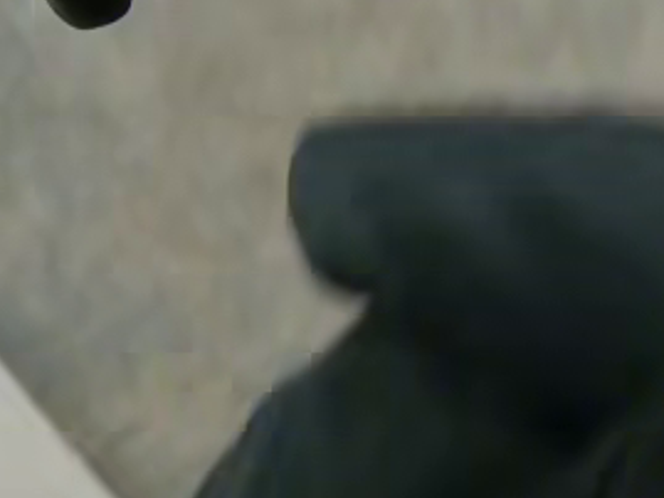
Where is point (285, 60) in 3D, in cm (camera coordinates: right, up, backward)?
(-2.3, 9.8, -51.1)

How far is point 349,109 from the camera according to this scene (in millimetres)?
516

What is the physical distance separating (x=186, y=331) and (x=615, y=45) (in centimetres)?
27.8

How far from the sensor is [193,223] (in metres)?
0.524

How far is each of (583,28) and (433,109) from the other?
3.66 inches

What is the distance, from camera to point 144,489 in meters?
0.547

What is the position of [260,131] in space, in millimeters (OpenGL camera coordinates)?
(-36, 61, -517)

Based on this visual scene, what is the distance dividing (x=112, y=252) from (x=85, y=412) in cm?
8.9

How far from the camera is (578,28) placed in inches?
20.05

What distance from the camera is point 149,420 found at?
54.1cm

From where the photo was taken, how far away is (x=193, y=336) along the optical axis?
53.4 cm

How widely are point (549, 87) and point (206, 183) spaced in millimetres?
190

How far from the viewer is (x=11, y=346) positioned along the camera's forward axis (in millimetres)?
533

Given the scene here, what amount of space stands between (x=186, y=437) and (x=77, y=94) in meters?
0.190

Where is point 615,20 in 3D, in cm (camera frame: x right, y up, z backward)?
(15.3, 12.4, -50.9)

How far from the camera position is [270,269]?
0.529 metres

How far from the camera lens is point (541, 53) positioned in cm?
51.1
